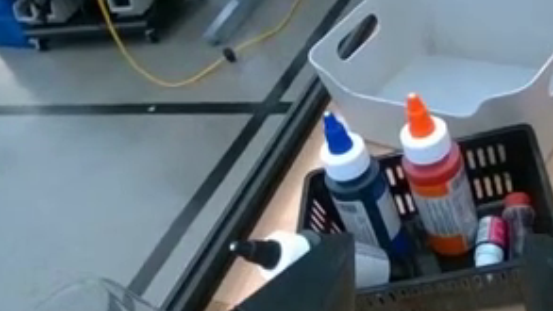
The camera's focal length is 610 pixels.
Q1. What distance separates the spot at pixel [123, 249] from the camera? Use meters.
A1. 1.971

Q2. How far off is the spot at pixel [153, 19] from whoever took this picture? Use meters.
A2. 3.085

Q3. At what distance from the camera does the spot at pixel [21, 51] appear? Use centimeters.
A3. 364.1

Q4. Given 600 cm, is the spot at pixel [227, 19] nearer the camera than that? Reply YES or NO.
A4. YES

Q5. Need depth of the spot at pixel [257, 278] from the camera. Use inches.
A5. 17.5

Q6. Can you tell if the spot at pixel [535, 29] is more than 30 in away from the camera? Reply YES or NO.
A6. NO

